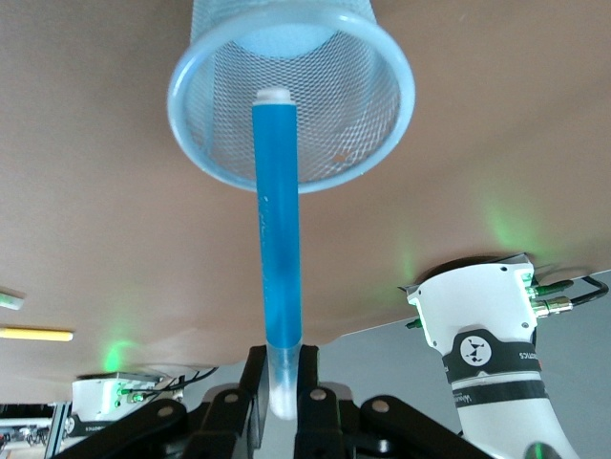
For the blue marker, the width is 15mm.
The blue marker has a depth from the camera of 133mm.
